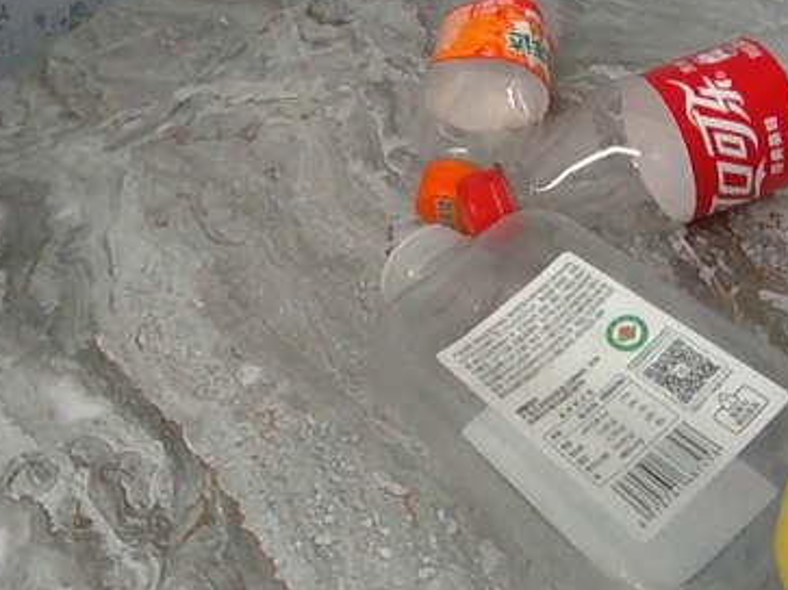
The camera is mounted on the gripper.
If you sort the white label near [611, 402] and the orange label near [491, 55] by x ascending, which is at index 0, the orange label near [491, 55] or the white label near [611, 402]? the orange label
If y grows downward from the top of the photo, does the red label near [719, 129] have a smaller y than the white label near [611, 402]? yes
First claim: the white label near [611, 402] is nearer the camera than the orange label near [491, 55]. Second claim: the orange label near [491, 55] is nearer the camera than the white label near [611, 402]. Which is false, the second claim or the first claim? the second claim
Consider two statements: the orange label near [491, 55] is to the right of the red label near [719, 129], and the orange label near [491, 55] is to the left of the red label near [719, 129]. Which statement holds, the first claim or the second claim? the second claim
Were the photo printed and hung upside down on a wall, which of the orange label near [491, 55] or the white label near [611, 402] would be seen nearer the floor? the orange label
